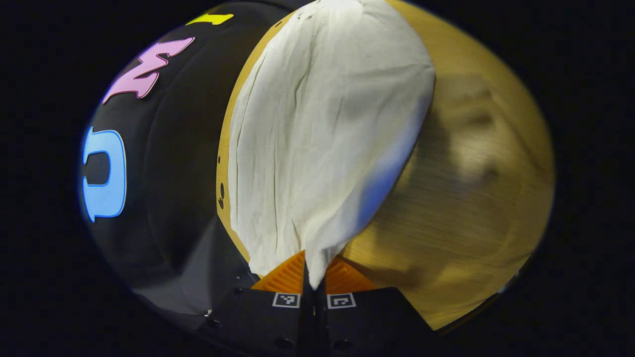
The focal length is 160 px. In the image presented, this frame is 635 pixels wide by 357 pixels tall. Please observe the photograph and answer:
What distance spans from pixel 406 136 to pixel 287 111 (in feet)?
0.445

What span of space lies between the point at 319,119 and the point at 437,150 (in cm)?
10.0

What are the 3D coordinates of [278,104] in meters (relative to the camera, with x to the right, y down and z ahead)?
(-0.050, -0.112, 0.178)

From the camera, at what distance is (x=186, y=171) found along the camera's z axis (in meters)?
0.421

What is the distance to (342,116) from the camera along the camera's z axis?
0.375ft

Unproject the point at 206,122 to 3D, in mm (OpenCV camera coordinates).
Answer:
(-410, -245, 446)

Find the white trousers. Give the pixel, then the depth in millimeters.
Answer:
(322, 148), 132 millimeters

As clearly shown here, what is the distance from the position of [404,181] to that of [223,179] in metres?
0.497

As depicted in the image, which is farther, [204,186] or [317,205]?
[204,186]

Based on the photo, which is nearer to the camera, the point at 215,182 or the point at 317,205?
the point at 317,205

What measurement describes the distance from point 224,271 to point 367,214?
68.3 cm

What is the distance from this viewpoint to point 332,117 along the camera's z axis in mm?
121

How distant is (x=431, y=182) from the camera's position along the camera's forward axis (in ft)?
0.255

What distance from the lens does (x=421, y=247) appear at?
80mm

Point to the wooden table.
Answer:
[471, 198]

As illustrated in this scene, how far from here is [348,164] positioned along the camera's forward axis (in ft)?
0.372

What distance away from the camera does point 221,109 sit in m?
0.483

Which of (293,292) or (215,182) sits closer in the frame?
(293,292)

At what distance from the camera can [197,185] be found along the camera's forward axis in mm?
477
